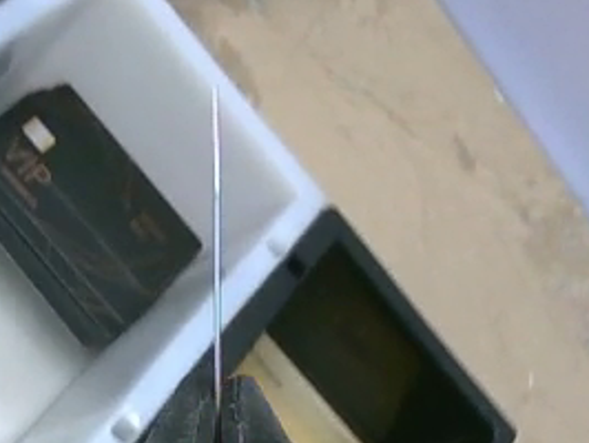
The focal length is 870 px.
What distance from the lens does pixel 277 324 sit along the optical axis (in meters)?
0.360

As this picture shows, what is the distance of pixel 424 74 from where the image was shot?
0.526 meters

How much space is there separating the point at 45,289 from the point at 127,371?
0.057m

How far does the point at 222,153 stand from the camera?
31.9cm

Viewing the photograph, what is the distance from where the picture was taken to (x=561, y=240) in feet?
1.824

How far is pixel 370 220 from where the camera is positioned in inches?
17.84

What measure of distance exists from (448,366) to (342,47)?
21.4cm

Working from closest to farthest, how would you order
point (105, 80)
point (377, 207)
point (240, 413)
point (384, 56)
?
point (240, 413) < point (105, 80) < point (377, 207) < point (384, 56)

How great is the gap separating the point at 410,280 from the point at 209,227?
148 mm

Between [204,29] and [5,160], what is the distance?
0.488 feet

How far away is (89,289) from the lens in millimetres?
314

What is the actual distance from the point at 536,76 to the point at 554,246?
11.2cm

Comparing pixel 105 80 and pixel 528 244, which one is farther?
pixel 528 244

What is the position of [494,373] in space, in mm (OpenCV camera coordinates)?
(107, 82, 473)

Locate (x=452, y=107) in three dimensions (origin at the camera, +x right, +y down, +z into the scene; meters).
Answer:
(0.093, -0.066, 0.532)

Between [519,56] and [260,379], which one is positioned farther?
[519,56]

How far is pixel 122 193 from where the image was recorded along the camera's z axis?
1.100 ft

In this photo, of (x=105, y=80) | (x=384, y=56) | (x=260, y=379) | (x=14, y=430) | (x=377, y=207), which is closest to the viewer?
(x=14, y=430)

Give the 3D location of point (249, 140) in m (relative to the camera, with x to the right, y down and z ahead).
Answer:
(-0.017, -0.028, 0.312)

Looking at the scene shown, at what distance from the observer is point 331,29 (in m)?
0.486

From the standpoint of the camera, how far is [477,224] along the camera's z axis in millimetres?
508
